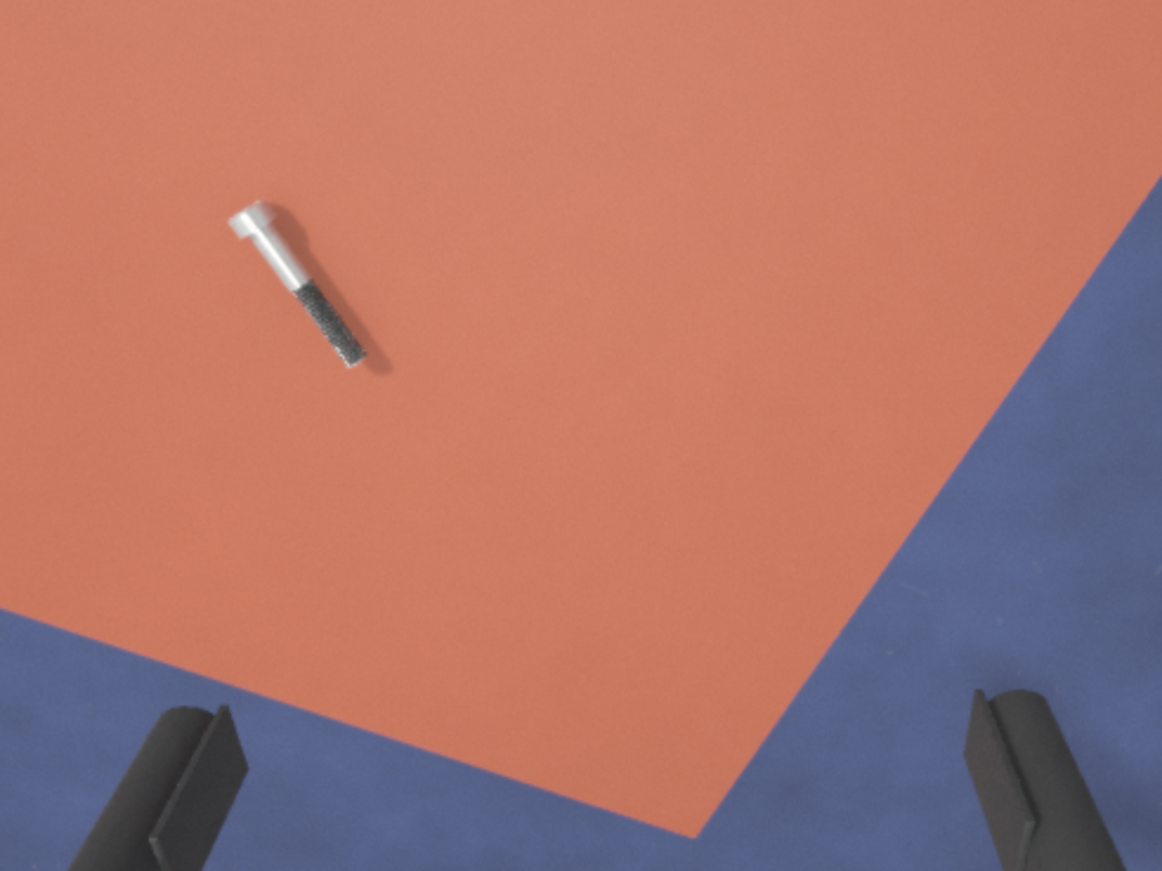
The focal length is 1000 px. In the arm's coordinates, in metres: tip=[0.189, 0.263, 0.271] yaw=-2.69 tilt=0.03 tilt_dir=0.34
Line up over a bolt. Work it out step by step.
Bolt: at (296, 277)
Where the gripper would land: (655, 250)
Offset right in the picture: about -0.106 m
Offset up in the picture: about -0.003 m
Picture right, in the arm's axes = (cos(yaw), sin(yaw)) = (cos(-2.69), sin(-2.69)) = (-0.900, -0.436)
Picture up, in the arm's axes = (-sin(yaw), cos(yaw)) = (0.436, -0.900)
Move = offset right * picture right + offset up * picture up = -0.106 * (-0.900, -0.436) + (-0.003) * (0.436, -0.900) = (0.094, 0.049) m
Target = tip + move = (0.189, 0.263) + (0.094, 0.049) = (0.283, 0.312) m
Length of the move = sqrt(0.094^2 + 0.049^2) = 0.106 m
Lined up already (within 0.02 m)? 0.106 >= 0.02, so no
